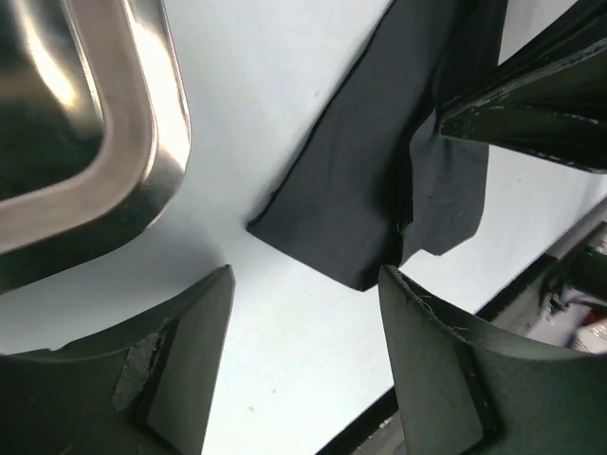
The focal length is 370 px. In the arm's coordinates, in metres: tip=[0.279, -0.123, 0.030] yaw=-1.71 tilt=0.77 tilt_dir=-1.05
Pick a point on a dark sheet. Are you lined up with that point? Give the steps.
Dark sheet: at (355, 191)
Going straight down, the gripper lands at: (273, 254)
Error right in the picture: about 0.049 m
Error up in the picture: about 0.019 m
Picture right, in the arm's axes = (cos(yaw), sin(yaw)) = (cos(-1.71), sin(-1.71)) = (-0.139, -0.990)
Picture up, in the arm's axes = (-sin(yaw), cos(yaw)) = (0.990, -0.139)
Move = error right * picture right + error up * picture up = 0.049 * (-0.139, -0.990) + 0.019 * (0.990, -0.139) = (0.012, -0.051) m
New position = tip + move = (0.279, -0.123) + (0.012, -0.051) = (0.291, -0.174) m
Length of the move = sqrt(0.012^2 + (-0.051)^2) = 0.052 m
Lined up (within 0.02 m)? 0.052 >= 0.02, so no
